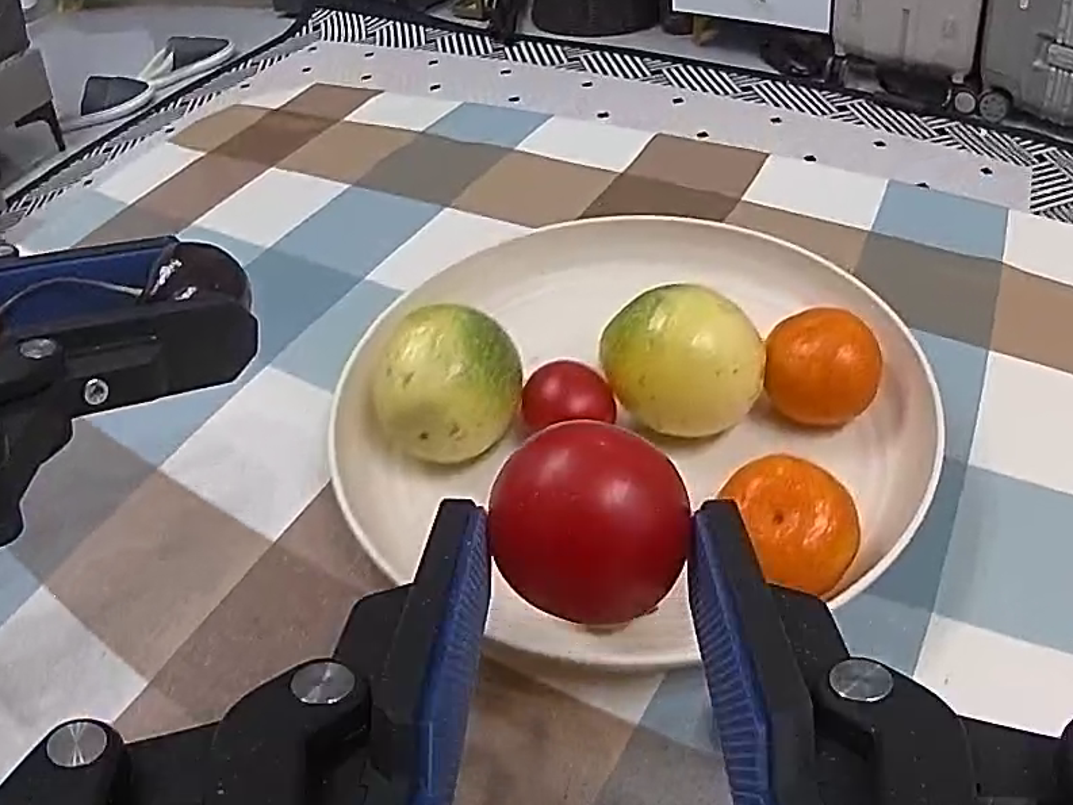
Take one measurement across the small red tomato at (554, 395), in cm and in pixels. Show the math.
True size: about 2.8 cm
Edges: (520, 400), (608, 388)
Size in pixels = sqrt((608 - 520)^2 + (400 - 388)^2) = 89 px
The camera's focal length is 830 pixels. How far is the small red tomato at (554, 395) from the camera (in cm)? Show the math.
Distance = focal length * true size / size in pixels = 830 * 2.8 / 89 = 26.1 cm
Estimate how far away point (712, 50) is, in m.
1.766
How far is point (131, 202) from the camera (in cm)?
44.4
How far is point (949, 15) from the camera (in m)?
1.436
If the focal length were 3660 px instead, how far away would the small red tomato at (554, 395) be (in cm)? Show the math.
Distance = focal length * true size / size in pixels = 3660 * 2.8 / 89 = 115.1 cm
